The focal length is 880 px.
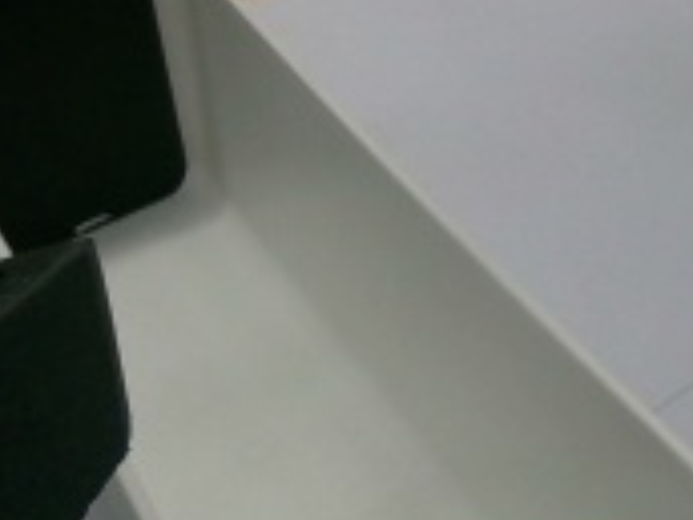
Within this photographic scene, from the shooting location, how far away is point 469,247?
0.210 meters

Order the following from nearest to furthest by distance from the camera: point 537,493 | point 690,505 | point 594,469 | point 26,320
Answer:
point 26,320
point 690,505
point 594,469
point 537,493

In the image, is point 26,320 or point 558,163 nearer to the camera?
point 26,320

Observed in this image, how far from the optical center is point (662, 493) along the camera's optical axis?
17.4 centimetres

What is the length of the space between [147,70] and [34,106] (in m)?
0.039

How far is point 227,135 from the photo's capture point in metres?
0.329

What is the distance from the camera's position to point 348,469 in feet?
0.886

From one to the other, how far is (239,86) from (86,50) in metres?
0.050

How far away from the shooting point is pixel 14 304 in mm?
78

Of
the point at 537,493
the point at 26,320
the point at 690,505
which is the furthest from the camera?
the point at 537,493

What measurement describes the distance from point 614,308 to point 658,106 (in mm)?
140

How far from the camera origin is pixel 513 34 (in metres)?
0.455

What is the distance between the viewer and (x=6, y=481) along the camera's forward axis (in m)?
0.075

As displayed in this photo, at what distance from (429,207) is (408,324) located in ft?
0.154

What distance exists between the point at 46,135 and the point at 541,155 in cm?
19.7

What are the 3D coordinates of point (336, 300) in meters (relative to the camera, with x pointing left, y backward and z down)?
(0.002, -0.295, 0.014)

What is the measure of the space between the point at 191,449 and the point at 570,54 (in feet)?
0.928

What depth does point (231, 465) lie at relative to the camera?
273 mm

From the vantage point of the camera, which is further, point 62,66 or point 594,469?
point 62,66

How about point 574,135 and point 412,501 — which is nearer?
point 412,501

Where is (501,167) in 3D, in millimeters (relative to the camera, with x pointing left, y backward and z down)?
(-68, -380, -40)

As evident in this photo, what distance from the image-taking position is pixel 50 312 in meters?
0.082

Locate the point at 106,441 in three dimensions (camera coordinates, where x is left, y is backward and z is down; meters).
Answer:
(0.023, -0.090, 0.018)
